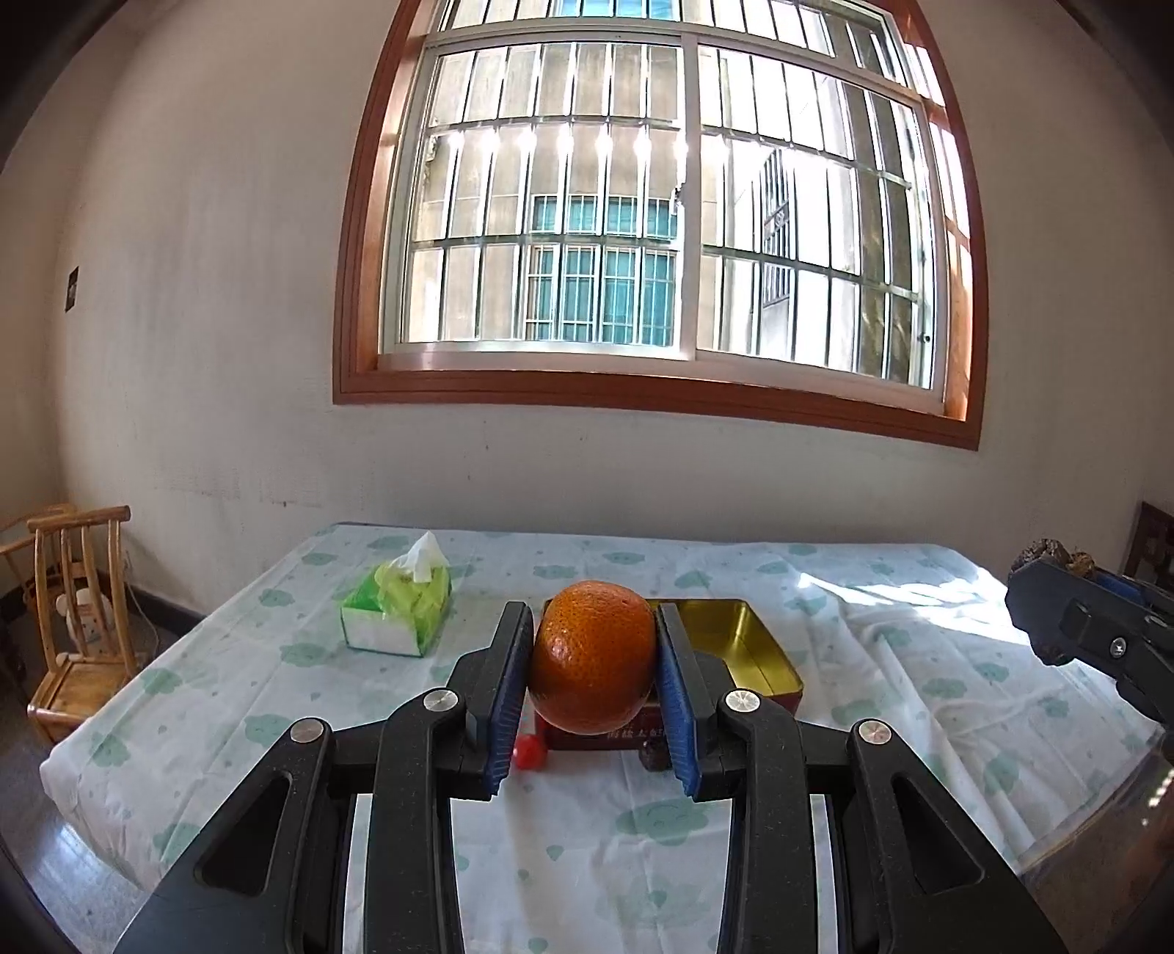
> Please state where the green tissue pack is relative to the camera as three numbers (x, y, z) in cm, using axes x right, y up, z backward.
[-20.3, -11.8, -42.7]
